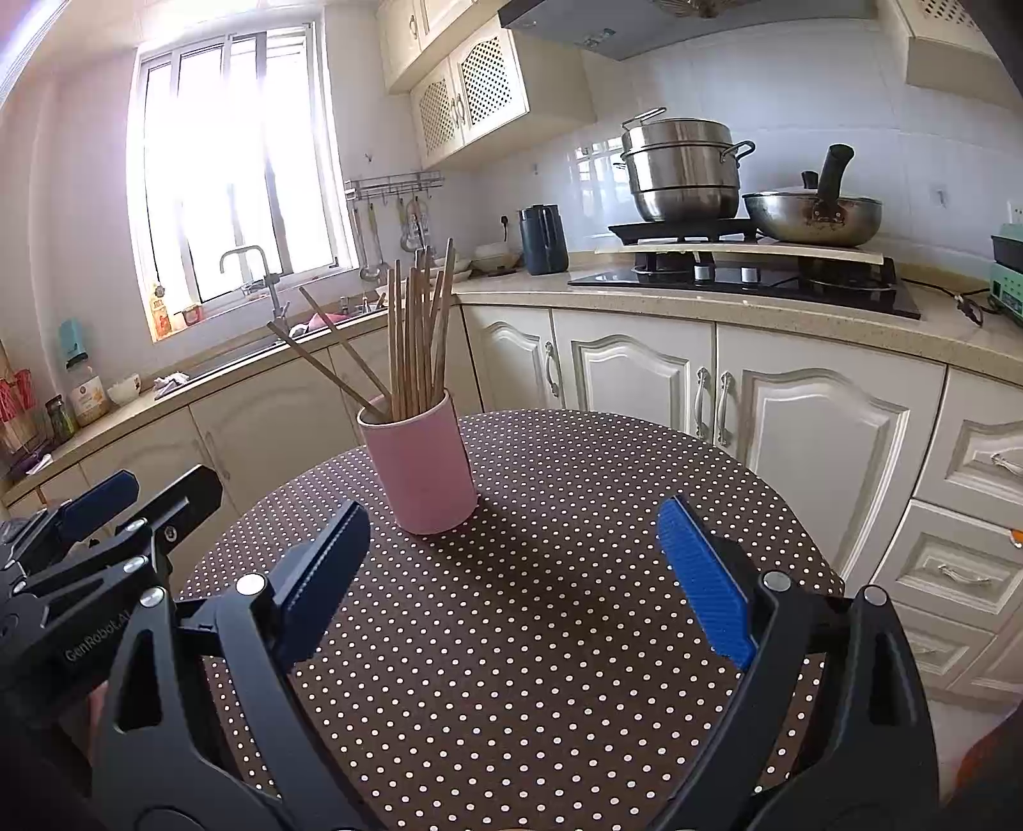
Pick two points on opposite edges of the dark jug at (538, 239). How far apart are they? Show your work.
Actual span: about 13.9 cm
Edge pixels: (522, 242), (564, 236)
Span in the image = sqrt((564 - 522)^2 + (242 - 236)^2) = 42 px
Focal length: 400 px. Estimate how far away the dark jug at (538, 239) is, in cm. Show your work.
Depth = focal length * actual span / span in the image = 400 * 13.9 / 42 = 132.4 cm
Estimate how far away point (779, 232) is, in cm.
60.0
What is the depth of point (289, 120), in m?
1.235
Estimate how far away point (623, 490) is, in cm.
34.1
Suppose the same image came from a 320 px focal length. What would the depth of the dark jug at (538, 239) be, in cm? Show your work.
Depth = focal length * actual span / span in the image = 320 * 13.9 / 42 = 105.9 cm
